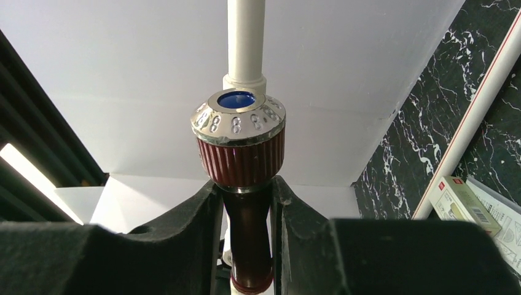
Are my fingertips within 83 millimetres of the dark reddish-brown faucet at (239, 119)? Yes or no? yes
